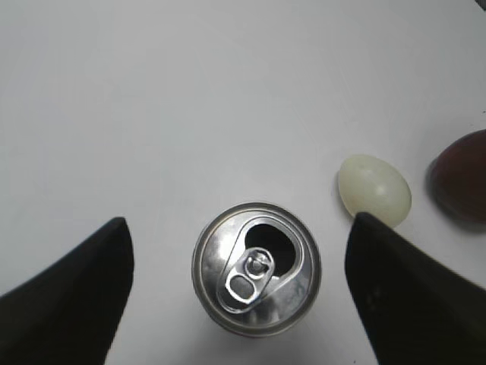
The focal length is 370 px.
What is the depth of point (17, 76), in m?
0.311
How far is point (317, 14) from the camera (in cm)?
30.3
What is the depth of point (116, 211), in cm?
27.3
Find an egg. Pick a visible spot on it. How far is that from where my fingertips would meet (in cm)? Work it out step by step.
Where the fingertips would meet: at (241, 246), depth ≈ 12.1 cm
Egg: at (373, 188), depth ≈ 23.1 cm
Ahead = object depth - fingertip depth = 23.1 - 12.1 = 11.0 cm
Right of the fingertips ≈ 8.1 cm
Down from the fingertips ≈ -1.3 cm
Total distance = √(ahead² + right² + down²) = √(11.0² + 8.1² + (-1.3)²) = 13.7 cm
